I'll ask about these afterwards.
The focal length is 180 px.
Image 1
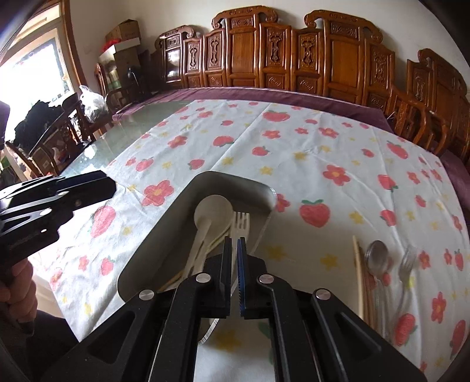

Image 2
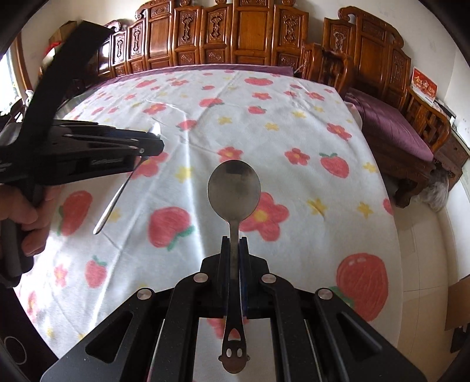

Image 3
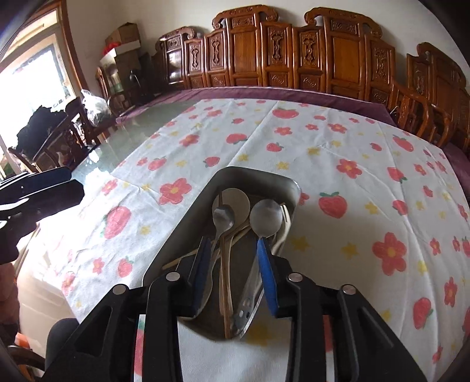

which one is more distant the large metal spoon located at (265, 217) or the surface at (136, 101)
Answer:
The surface at (136, 101)
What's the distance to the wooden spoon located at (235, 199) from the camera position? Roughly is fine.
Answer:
254 mm
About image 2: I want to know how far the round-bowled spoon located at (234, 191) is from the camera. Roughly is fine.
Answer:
134 mm
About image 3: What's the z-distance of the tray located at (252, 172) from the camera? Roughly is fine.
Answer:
252 mm
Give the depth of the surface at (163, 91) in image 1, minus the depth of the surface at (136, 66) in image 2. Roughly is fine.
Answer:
397 mm
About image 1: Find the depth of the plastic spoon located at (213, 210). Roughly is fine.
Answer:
249 mm
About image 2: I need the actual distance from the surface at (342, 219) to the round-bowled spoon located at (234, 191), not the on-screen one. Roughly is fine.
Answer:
138 mm
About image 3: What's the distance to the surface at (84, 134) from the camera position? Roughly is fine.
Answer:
1011 mm
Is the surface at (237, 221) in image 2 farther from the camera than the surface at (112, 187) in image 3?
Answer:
No
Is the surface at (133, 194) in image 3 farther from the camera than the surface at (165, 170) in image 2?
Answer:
Yes
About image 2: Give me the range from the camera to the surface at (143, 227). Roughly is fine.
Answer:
178 mm
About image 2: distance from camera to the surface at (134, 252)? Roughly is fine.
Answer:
161 mm
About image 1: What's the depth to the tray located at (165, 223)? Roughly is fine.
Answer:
219 mm
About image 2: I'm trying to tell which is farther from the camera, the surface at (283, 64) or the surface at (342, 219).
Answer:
The surface at (283, 64)
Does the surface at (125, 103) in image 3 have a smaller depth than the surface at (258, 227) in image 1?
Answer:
No
